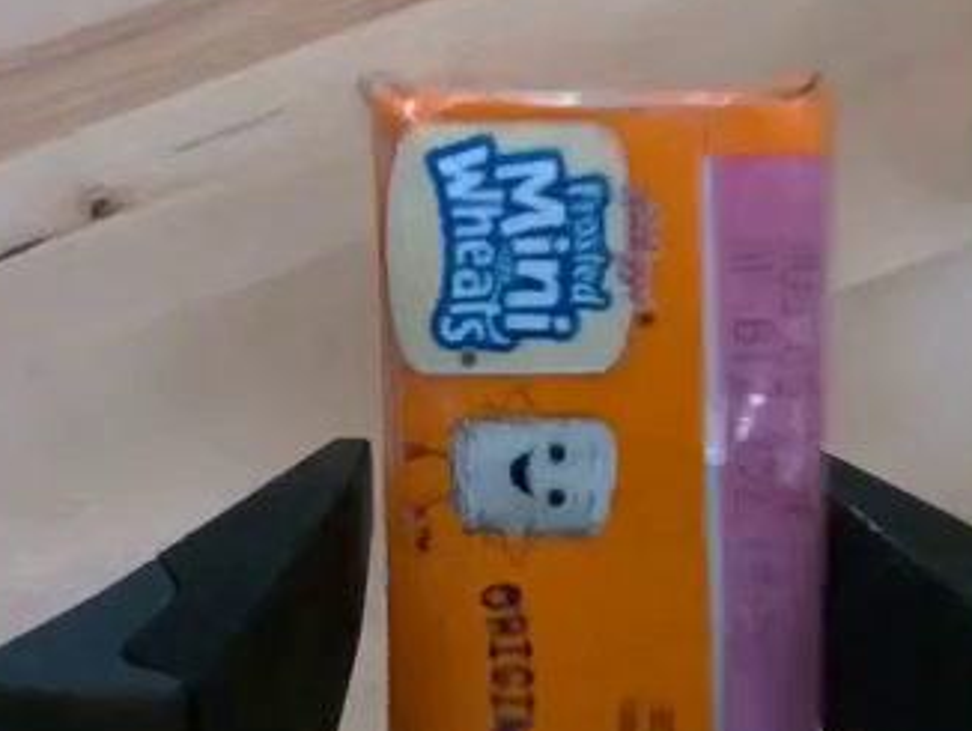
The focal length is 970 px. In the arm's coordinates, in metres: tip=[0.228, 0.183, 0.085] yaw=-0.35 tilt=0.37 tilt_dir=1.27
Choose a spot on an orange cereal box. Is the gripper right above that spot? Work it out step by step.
Orange cereal box: at (600, 446)
Where the gripper would land: (581, 487)
Error right in the image: about 0.001 m
Error up in the image: about 0.007 m
Image right, in the arm's axes = (cos(yaw), sin(yaw)) = (cos(-0.35), sin(-0.35)) = (0.939, -0.343)
Image up, in the arm's axes = (-sin(yaw), cos(yaw)) = (0.343, 0.939)
Move = error right * image right + error up * image up = 0.001 * (0.939, -0.343) + 0.007 * (0.343, 0.939) = (0.003, 0.006) m
Target = tip + move = (0.228, 0.183) + (0.003, 0.006) = (0.231, 0.189) m
Length of the move = sqrt(0.003^2 + 0.006^2) = 0.007 m
Lined up (within 0.02 m)? 0.007 < 0.02, so yes
